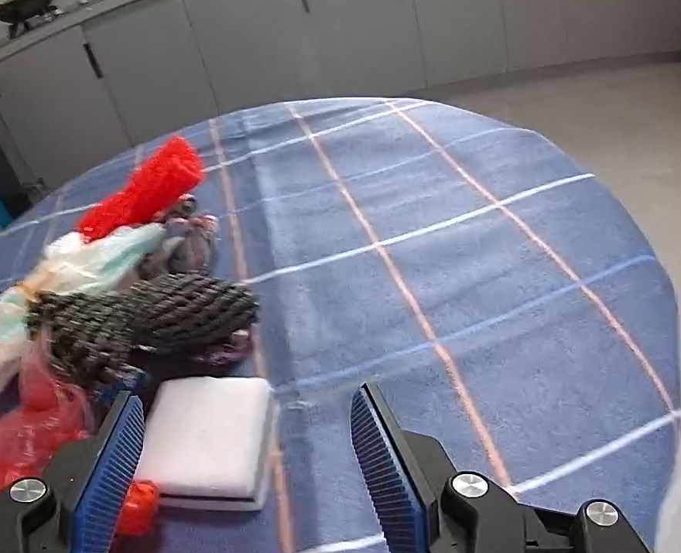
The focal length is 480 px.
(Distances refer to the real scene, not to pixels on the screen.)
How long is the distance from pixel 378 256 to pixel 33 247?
31.7cm

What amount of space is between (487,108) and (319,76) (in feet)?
2.261

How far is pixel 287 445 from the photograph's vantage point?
0.671 ft

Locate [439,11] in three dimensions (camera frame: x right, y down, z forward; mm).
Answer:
(446, -1046, 1686)

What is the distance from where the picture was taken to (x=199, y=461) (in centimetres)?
17.6

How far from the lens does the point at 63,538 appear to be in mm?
60

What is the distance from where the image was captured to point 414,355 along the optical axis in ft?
0.762

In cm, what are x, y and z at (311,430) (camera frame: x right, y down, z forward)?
(-1.1, 6.9, 20.9)

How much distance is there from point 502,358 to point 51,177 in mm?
1946

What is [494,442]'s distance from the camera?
0.184m

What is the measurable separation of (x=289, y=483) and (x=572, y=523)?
0.138 m

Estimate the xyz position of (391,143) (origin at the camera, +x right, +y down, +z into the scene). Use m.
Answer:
(0.047, -0.114, 0.405)

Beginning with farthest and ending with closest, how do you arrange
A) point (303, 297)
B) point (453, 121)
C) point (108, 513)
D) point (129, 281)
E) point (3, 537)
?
point (453, 121)
point (303, 297)
point (129, 281)
point (108, 513)
point (3, 537)

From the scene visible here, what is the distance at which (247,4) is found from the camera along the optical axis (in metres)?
1.493

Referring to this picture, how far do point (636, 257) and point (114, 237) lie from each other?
0.997 feet

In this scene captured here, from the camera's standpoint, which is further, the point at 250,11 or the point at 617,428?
the point at 250,11

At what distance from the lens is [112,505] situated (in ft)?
0.267

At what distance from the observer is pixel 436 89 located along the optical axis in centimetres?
192.1

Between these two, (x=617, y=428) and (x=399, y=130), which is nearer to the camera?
(x=617, y=428)

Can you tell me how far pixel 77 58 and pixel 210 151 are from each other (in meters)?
1.419

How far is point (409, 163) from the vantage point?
1.229 feet

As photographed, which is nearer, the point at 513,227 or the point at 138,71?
the point at 513,227

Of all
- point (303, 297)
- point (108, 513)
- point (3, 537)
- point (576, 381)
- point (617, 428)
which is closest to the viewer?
point (3, 537)
